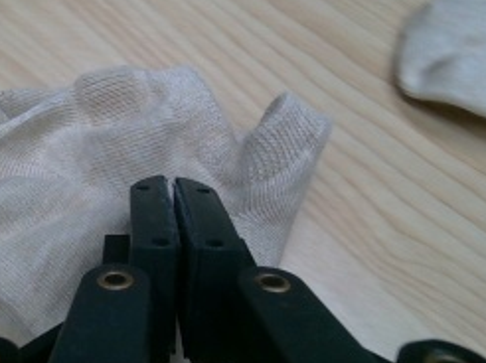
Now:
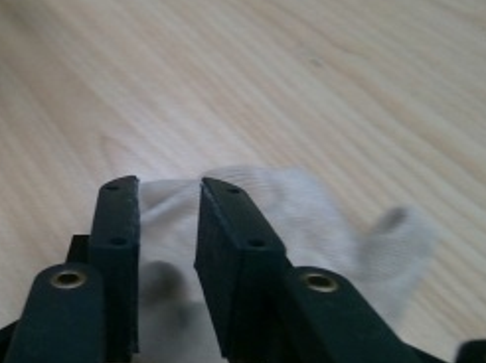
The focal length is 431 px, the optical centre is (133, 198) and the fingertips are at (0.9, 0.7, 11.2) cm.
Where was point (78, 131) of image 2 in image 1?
out of view
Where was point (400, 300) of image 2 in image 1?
[279, 203]
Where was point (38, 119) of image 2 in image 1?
out of view
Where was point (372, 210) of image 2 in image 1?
[240, 100]
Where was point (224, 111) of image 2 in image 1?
[83, 9]
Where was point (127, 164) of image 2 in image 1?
out of view
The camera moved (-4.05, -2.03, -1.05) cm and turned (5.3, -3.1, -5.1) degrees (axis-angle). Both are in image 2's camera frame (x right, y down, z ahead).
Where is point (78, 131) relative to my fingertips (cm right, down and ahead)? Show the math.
Match in image 1: out of view, so can't triangulate
Depth by eye ≈ 16.1 cm
Right of the camera = (x - centre x) · depth / focal length = (78 - 133) · 16.1 / 431 = -2.1 cm
Down from the camera = (y - centre y) · depth / focal length = (131 - 198) · 16.1 / 431 = -2.5 cm
From the fingertips = (right, down, depth) - fingertips = (-2.1, -2.5, 16.1) - (0.9, 0.7, 11.2) = (-3.0, -3.2, 4.9) cm
If I closed now, would that point be between the fingertips? no
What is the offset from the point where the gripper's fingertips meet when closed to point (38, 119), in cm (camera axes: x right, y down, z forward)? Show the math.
Match in image 1: out of view, so can't triangulate
Depth by eye ≈ 16.3 cm
Right of the camera = (x - centre x) · depth / focal length = (38 - 133) · 16.3 / 431 = -3.6 cm
Down from the camera = (y - centre y) · depth / focal length = (119 - 198) · 16.3 / 431 = -3.0 cm
From the fingertips = (right, down, depth) - fingertips = (-3.6, -3.0, 16.3) - (0.9, 0.7, 11.2) = (-4.5, -3.7, 5.1) cm
If I closed now, would that point be between the fingertips? no
